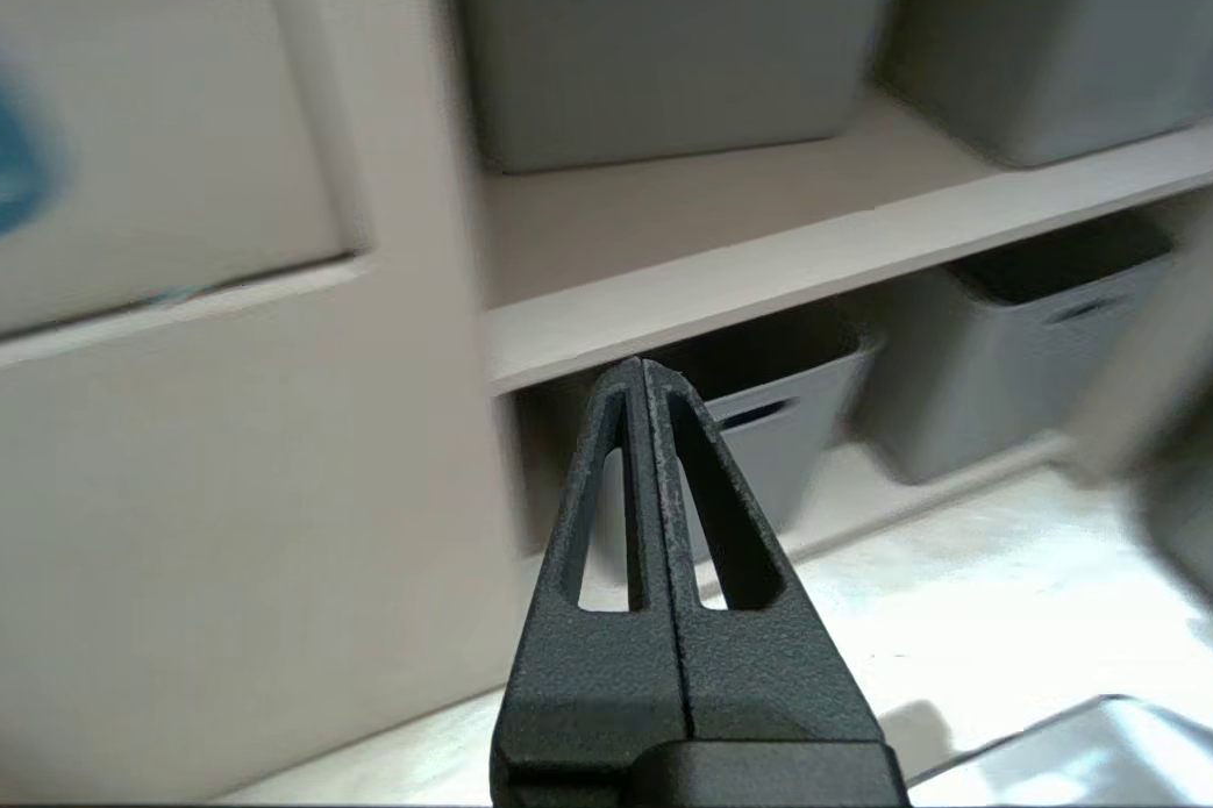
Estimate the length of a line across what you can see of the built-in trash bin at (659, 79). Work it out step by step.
Actual size ~ 32.6 cm
Opposite edges: (470, 79), (858, 79)
Apparent size = 858 - 470 = 388 px
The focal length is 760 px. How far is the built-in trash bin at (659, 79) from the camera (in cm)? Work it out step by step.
Distance = focal length * actual size / apparent size = 760 * 32.6 / 388 = 63.9 cm
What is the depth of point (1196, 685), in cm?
79.5
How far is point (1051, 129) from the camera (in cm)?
61.6
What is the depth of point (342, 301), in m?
0.388
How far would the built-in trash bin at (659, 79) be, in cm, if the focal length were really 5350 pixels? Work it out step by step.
Distance = focal length * actual size / apparent size = 5350 * 32.6 / 388 = 449.5 cm
